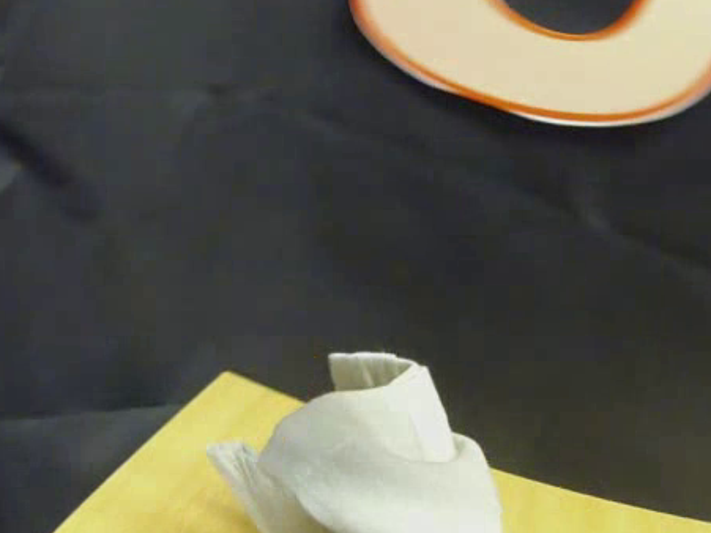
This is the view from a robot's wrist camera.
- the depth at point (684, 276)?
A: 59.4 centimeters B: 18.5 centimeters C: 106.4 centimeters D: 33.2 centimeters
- D
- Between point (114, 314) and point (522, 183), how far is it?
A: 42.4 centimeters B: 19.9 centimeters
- A
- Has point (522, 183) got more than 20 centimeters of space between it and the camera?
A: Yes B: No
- A
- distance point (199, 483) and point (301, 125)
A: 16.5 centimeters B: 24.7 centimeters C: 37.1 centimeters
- C
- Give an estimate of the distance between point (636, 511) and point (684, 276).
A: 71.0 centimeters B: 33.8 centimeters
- B
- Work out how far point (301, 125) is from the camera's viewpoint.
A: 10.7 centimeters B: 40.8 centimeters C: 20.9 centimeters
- B
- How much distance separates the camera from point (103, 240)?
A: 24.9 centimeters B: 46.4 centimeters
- B
